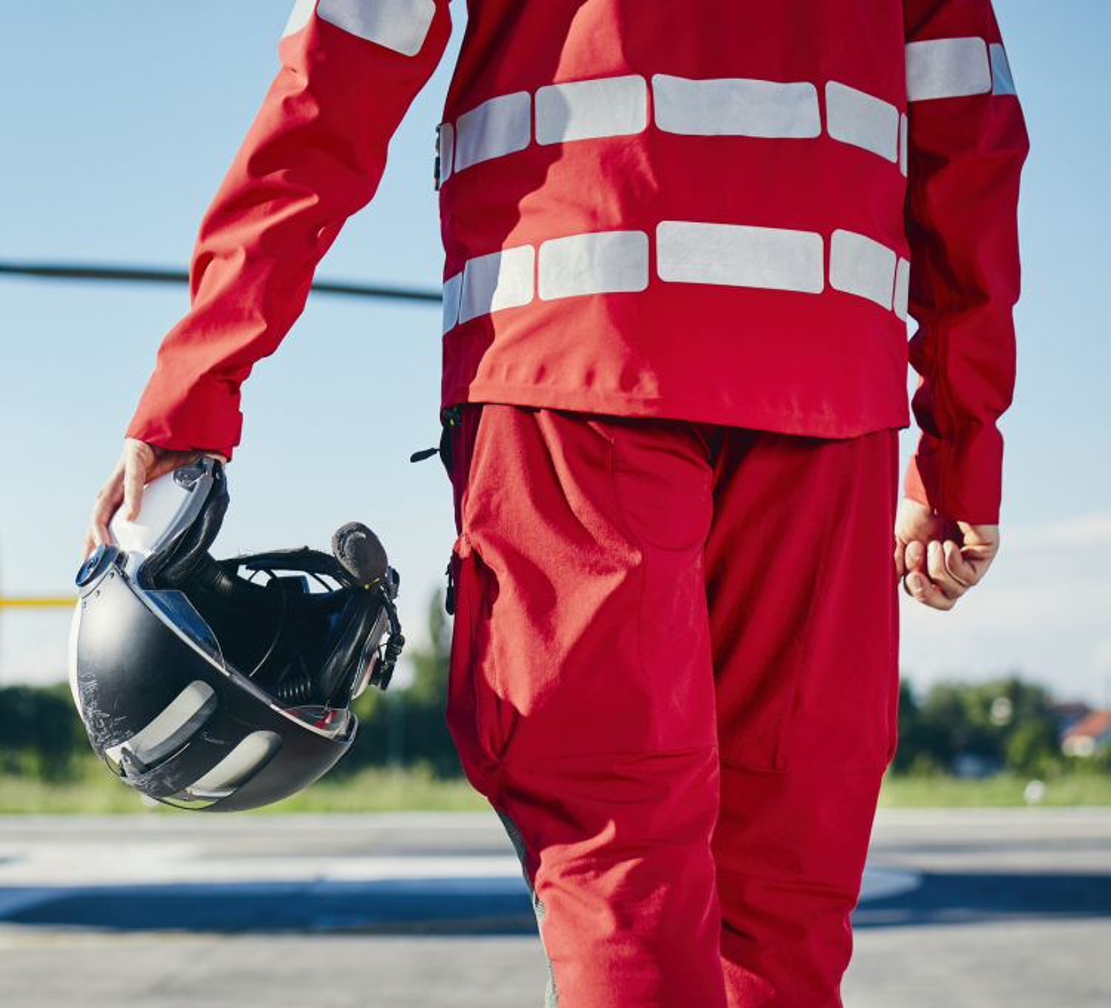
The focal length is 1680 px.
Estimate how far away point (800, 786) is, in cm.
175.4
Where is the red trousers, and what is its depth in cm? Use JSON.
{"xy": [679, 695], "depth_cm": 162.5}
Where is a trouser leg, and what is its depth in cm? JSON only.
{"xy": [800, 697], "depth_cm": 175.4}
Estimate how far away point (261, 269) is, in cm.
171.4
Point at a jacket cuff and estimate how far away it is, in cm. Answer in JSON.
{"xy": [188, 417], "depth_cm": 171.4}
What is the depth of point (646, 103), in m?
1.715
